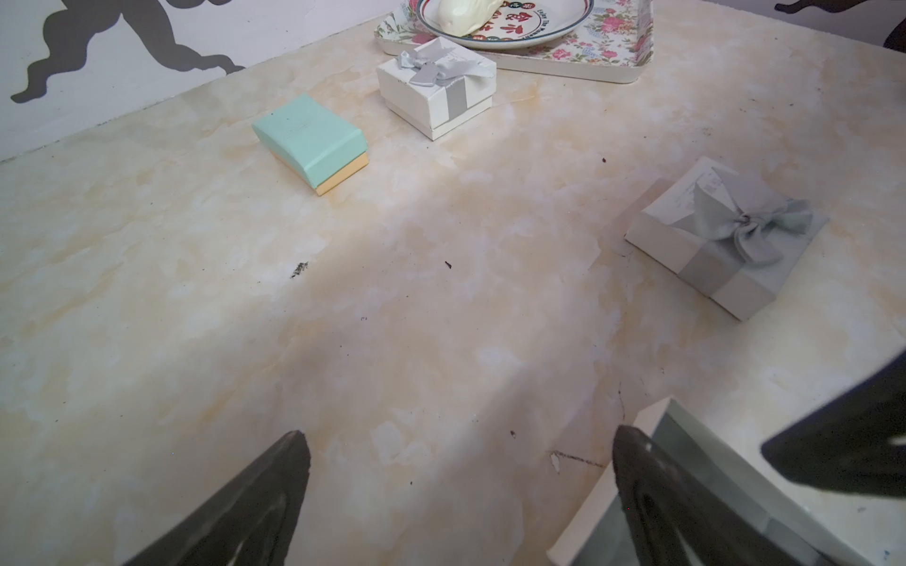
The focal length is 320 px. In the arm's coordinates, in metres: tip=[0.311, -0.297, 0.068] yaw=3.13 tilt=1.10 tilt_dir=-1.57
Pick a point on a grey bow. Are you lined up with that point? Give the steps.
Grey bow: pixel (762, 209)
Going straight down, the gripper lands at: (462, 472)
Gap right in the picture ≈ 0.174 m
Gap up in the picture ≈ 0.115 m
Picture right, in the arm's axes = (cos(yaw), sin(yaw)) = (cos(3.13), sin(3.13)) = (-1.000, 0.012)
Picture up, in the arm's axes = (-sin(yaw), cos(yaw)) = (-0.012, -1.000)
Move = gap right × picture right + gap up × picture up = 0.174 × (-1.000, 0.012) + 0.115 × (-0.012, -1.000) = (-0.175, -0.113) m
New position = tip + move = (0.311, -0.297) + (-0.175, -0.113) = (0.136, -0.410) m
Length of the move = √((-0.175)² + (-0.113)²) = 0.208 m
Lined up (within 0.02 m)? 0.208 ≥ 0.02, so no
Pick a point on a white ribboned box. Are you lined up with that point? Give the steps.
White ribboned box: pixel (439, 107)
Going straight down, the gripper lands at: (462, 472)
Gap right in the picture ≈ -0.014 m
Gap up in the picture ≈ 0.235 m
Picture right, in the arm's axes = (cos(yaw), sin(yaw)) = (cos(3.13), sin(3.13)) = (-1.000, 0.012)
Picture up, in the arm's axes = (-sin(yaw), cos(yaw)) = (-0.012, -1.000)
Move = gap right × picture right + gap up × picture up = -0.014 × (-1.000, 0.012) + 0.235 × (-0.012, -1.000) = (0.011, -0.235) m
New position = tip + move = (0.311, -0.297) + (0.011, -0.235) = (0.322, -0.532) m
Length of the move = √(0.011² + (-0.235)²) = 0.235 m
Lined up (within 0.02 m)? 0.235 ≥ 0.02, so no
